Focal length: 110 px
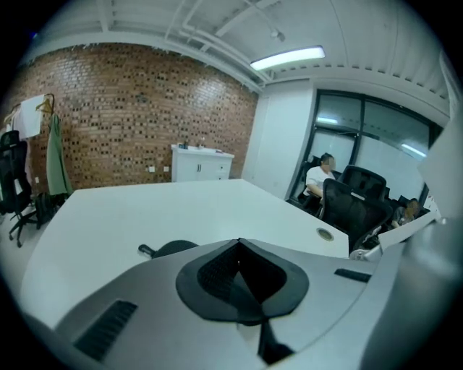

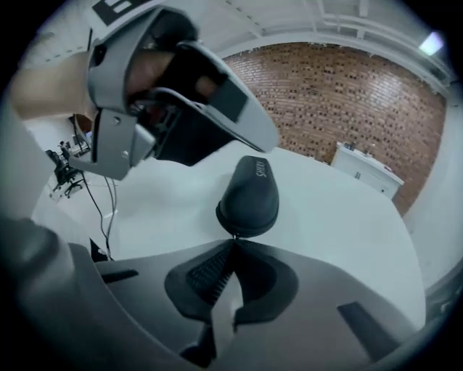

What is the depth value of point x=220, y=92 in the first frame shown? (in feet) 6.0 ft
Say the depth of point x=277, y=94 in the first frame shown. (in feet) 6.7 ft
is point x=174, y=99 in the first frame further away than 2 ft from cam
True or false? True
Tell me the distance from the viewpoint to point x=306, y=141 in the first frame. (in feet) 6.4 ft
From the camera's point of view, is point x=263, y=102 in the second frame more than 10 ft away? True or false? False
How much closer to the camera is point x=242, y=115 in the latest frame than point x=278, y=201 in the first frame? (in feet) 1.2 ft
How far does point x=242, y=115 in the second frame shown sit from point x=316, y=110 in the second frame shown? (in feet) 7.2 ft
